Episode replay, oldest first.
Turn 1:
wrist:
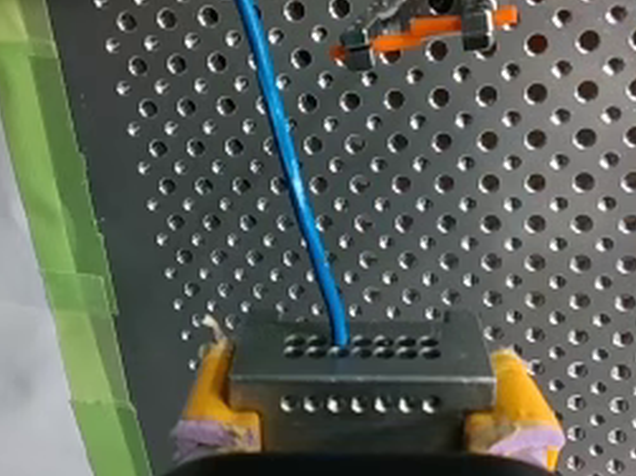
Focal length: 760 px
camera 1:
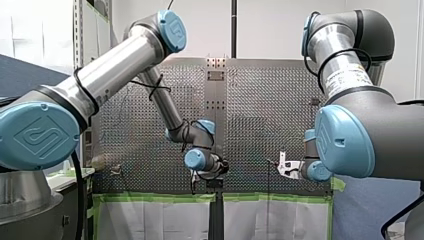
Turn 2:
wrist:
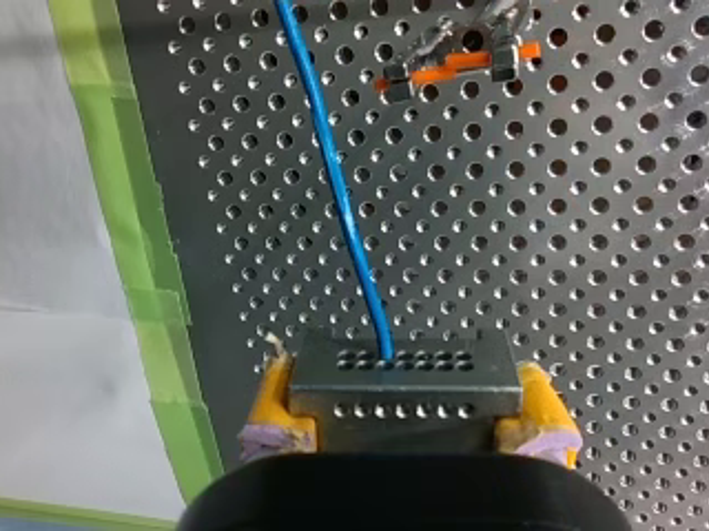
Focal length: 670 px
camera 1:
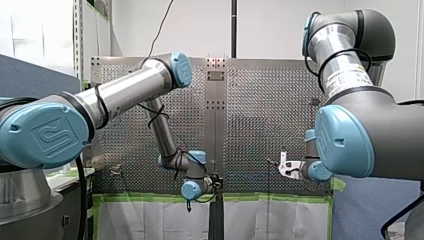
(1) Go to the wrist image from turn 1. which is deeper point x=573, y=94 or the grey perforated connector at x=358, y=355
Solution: point x=573, y=94
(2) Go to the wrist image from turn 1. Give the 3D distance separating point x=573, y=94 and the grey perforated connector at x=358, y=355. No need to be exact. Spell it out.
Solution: twenty-three centimetres
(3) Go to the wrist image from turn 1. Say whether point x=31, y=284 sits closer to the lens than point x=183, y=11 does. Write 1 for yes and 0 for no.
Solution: 0
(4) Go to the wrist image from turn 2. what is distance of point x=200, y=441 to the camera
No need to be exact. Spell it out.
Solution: forty-eight centimetres
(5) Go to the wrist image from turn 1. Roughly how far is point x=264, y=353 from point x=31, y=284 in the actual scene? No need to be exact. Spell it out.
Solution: thirty-six centimetres
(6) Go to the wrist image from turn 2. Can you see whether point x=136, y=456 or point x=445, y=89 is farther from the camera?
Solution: point x=136, y=456
